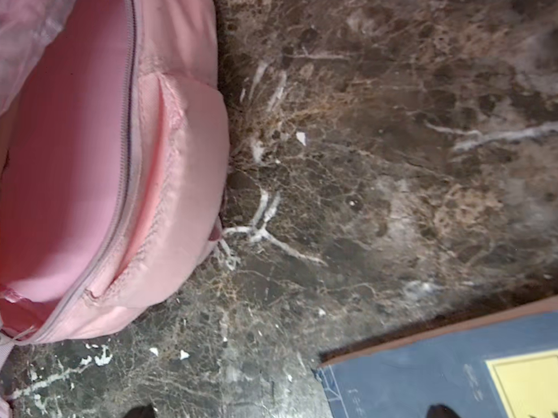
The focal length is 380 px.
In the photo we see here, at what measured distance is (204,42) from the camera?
0.226 meters

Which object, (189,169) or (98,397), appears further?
(98,397)

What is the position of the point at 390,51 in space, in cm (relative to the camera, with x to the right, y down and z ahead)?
(5.9, -7.8, 20.0)

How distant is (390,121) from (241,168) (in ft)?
0.316

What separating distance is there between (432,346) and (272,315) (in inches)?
3.73

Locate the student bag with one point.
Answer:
(76,122)

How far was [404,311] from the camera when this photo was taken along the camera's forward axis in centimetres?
20.0

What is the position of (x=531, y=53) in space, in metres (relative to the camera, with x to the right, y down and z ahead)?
(0.115, -0.067, 0.171)

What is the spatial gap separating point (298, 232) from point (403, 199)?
6.3cm

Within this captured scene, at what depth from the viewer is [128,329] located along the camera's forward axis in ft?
0.967

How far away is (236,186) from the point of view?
247 millimetres

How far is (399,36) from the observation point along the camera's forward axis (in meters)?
0.198

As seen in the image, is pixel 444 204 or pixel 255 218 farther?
pixel 255 218

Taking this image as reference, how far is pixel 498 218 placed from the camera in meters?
0.179

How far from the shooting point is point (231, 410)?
25.1 cm

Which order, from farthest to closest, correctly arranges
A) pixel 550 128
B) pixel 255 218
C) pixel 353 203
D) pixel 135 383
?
pixel 135 383 > pixel 255 218 > pixel 353 203 > pixel 550 128

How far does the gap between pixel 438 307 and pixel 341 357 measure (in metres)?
0.059

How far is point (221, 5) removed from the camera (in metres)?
0.249
